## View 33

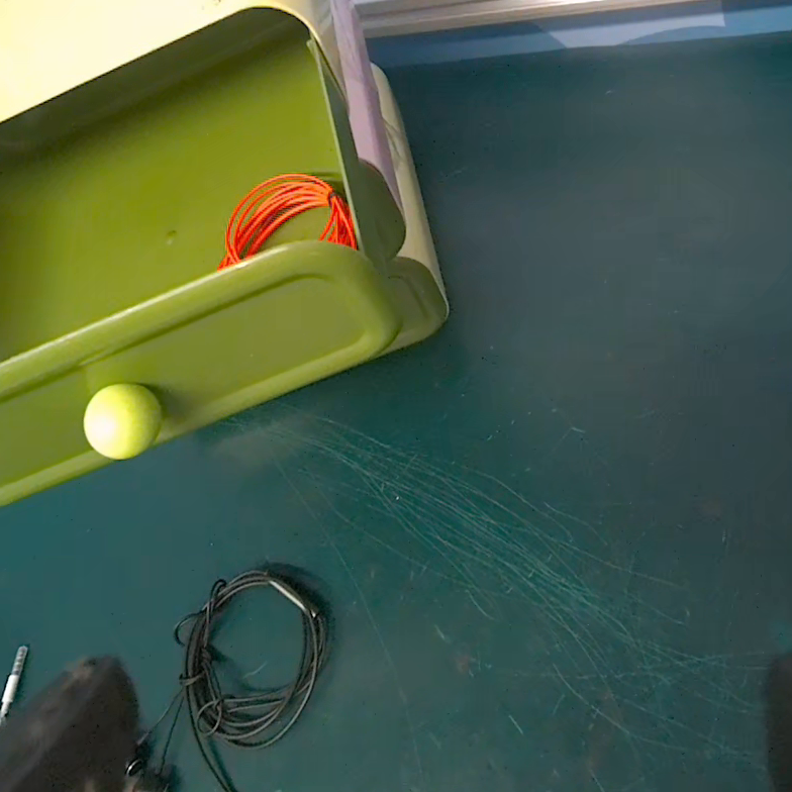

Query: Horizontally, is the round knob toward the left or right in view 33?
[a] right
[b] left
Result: b
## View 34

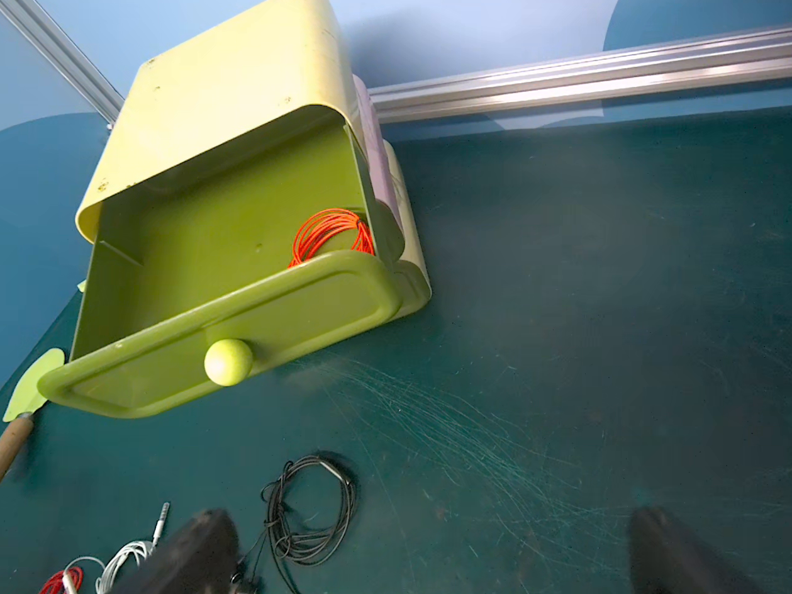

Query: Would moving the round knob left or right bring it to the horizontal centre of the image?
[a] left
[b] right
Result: b
